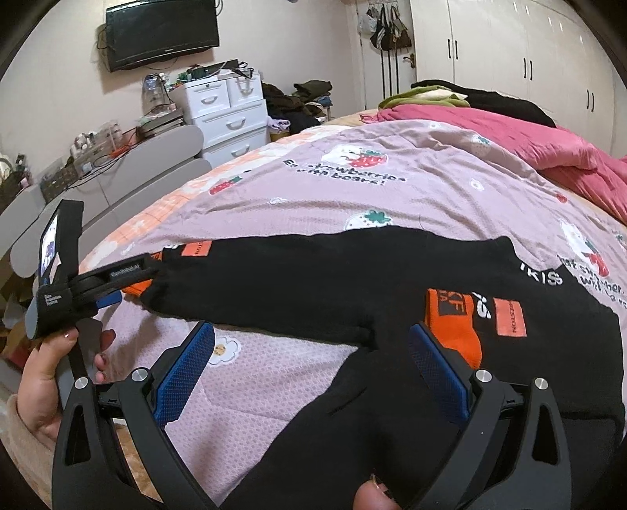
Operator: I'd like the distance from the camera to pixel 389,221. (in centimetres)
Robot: 32.3
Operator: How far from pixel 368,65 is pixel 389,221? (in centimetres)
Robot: 330.4
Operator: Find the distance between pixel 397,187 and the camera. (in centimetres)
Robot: 39.8
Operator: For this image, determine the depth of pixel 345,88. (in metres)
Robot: 2.542
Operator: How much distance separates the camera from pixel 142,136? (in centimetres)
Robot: 95.5
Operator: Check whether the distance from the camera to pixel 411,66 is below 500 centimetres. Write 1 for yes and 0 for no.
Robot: 1
